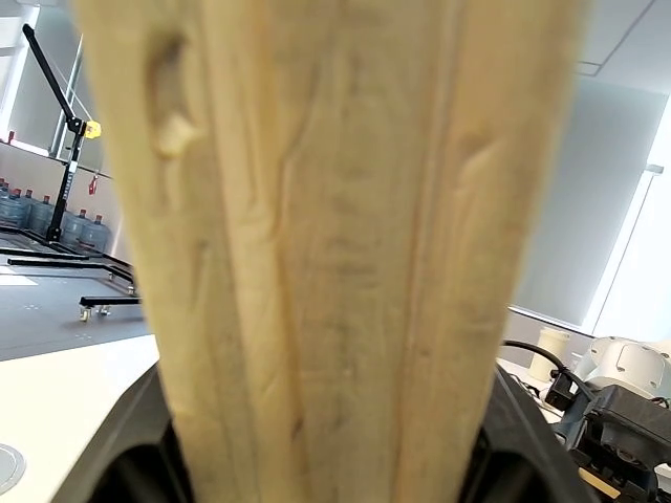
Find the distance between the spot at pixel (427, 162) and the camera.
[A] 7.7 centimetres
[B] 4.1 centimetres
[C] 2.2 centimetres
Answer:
B
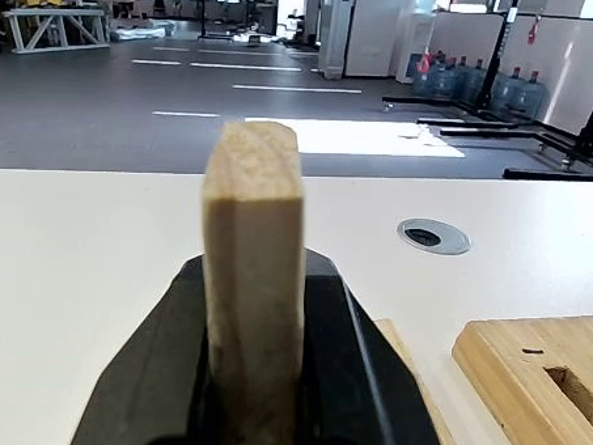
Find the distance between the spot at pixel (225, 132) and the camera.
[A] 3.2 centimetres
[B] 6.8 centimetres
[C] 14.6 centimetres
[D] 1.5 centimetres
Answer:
B
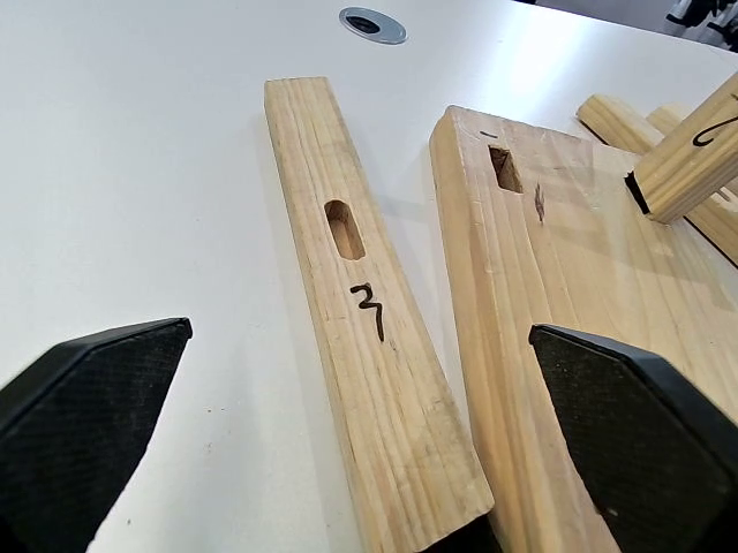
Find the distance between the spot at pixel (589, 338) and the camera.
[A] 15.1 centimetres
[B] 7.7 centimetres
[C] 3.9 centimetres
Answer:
B
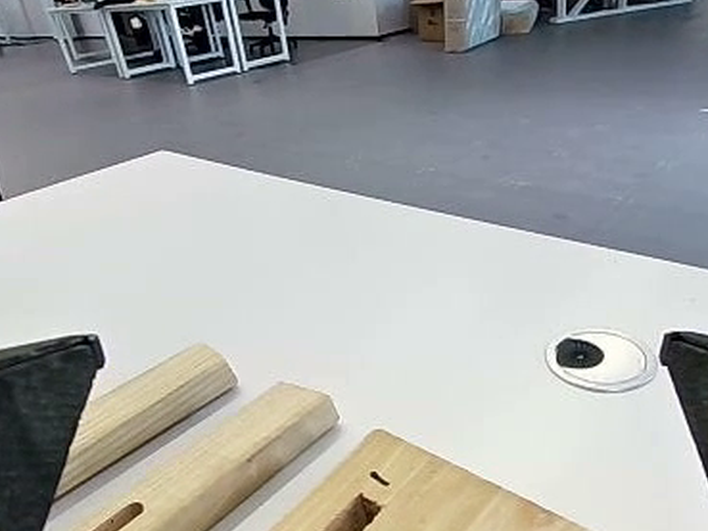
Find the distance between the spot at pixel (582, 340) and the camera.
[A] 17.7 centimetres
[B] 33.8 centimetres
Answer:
B
